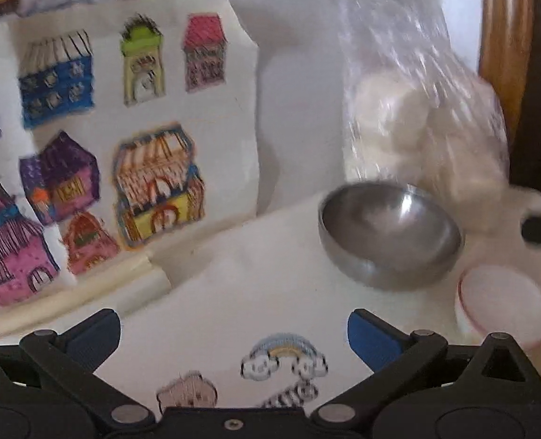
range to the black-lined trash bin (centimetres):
Black-lined trash bin not visible
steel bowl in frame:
True
